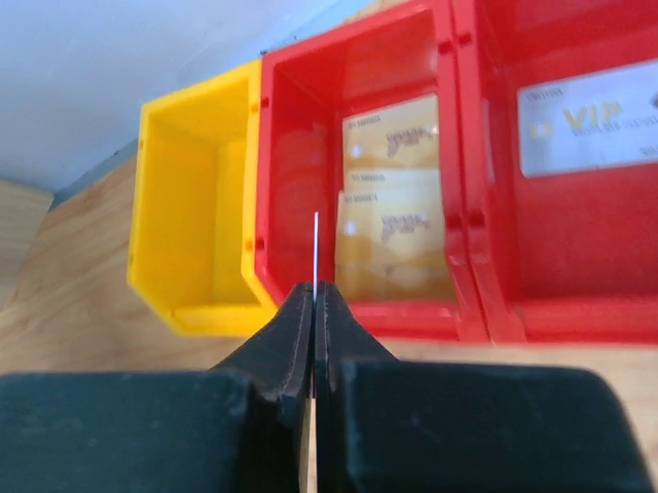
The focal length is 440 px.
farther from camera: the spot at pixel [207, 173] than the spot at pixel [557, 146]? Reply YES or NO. YES.
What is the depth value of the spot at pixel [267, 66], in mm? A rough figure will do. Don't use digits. Two hundred seventy-seven millimetres.
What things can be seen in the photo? Red bins, a yellow bin, gold cards, a silvery-white card, a wooden surface and dark gripper fingers
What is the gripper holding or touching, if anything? The gripper seems to hold a thin, flat item seen edge-on between its closed fingers.
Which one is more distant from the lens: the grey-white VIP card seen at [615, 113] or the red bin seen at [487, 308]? The grey-white VIP card.
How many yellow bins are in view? One
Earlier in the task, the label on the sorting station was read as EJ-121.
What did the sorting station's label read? EJ-121
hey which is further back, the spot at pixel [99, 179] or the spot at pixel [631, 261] The spot at pixel [99, 179].
